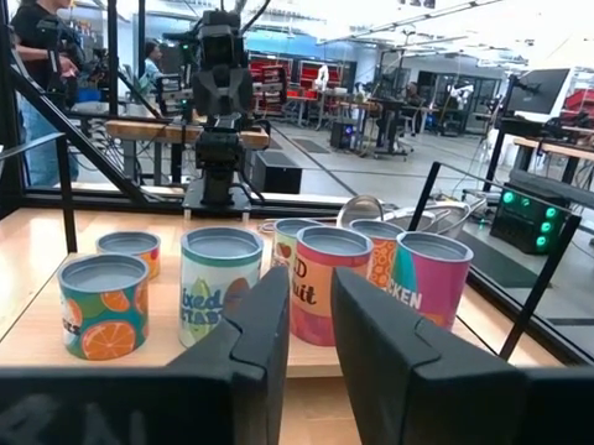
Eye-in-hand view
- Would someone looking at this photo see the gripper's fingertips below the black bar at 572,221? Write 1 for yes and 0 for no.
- 1
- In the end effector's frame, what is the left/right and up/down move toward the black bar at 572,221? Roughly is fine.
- 22 centimeters right, then 5 centimeters down
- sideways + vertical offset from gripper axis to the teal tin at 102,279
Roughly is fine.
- 14 centimeters left, then 9 centimeters down
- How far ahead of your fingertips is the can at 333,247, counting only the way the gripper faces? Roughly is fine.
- 21 centimeters
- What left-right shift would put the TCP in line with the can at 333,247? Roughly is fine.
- 4 centimeters right
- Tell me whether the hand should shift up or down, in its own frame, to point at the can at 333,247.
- down
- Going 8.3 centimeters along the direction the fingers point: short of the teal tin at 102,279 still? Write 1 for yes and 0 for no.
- 1
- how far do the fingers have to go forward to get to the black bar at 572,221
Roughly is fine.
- 20 centimeters
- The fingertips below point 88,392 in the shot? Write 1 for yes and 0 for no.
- 0
